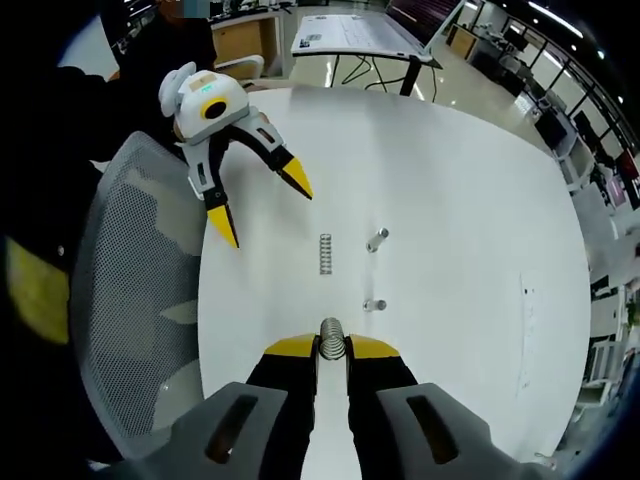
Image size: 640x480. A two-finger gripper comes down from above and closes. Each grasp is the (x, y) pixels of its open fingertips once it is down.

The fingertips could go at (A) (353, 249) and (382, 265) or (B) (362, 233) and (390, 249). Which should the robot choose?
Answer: B

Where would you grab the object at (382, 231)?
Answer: [[367, 232], [386, 249]]

